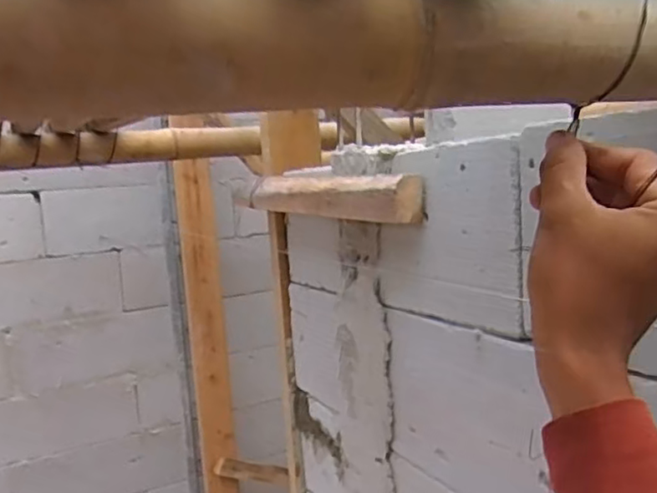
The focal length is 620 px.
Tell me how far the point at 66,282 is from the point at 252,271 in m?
0.614

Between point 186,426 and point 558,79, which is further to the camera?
point 186,426

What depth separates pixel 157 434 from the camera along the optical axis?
80.02 inches

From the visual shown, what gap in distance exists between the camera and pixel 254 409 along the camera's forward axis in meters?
2.082

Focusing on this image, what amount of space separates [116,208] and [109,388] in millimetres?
568

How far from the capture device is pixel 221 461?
1933 millimetres

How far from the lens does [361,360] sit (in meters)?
0.874

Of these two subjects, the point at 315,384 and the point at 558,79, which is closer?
the point at 558,79

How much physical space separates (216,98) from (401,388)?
0.616 m

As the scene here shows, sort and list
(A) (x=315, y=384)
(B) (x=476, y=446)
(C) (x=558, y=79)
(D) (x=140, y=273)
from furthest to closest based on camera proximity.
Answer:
(D) (x=140, y=273) → (A) (x=315, y=384) → (B) (x=476, y=446) → (C) (x=558, y=79)

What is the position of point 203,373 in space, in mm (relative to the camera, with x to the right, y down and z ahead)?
(-388, 395, 1919)

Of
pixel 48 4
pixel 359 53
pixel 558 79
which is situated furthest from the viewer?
pixel 558 79

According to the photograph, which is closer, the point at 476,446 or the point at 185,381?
the point at 476,446

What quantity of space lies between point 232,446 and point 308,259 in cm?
115.7

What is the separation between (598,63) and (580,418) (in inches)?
7.30

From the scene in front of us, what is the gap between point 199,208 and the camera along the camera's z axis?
186.1 centimetres

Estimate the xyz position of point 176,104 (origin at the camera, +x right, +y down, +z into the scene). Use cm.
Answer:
(-6.4, -6.0, 26.1)

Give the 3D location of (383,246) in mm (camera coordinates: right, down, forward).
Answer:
(72, -1, 816)

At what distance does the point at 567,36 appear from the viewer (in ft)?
1.039

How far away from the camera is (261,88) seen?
0.888ft

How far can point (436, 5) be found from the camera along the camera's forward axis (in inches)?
11.29

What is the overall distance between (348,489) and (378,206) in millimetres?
467

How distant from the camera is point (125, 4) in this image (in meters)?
0.237
